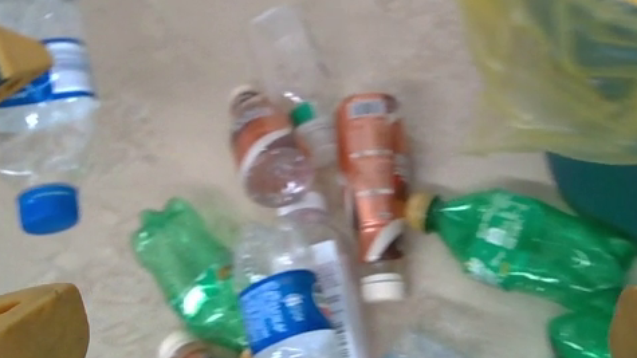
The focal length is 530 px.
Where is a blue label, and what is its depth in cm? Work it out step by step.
Pixel: (280, 310)
Endpoints: (244, 321), (314, 298)
Size in pixels = √((314 − 244)² + (321 − 298)²) = 74 px
Real size ≈ 4.7 cm
Distance from the camera = focal length × real size / size in pixels = 530 × 4.7 / 74 = 33.7 cm
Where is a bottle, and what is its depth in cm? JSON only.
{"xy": [35, 136], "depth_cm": 30.3}
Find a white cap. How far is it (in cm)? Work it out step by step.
Pixel: (384, 287)
Endpoints: (361, 289), (404, 286)
Size in pixels = √((404 − 361)² + (289 − 286)²) = 43 px
Real size ≈ 3.2 cm
Distance from the camera = focal length × real size / size in pixels = 530 × 3.2 / 43 = 39.4 cm
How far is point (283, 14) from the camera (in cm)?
53.4
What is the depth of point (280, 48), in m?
0.501
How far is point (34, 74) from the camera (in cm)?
30.3
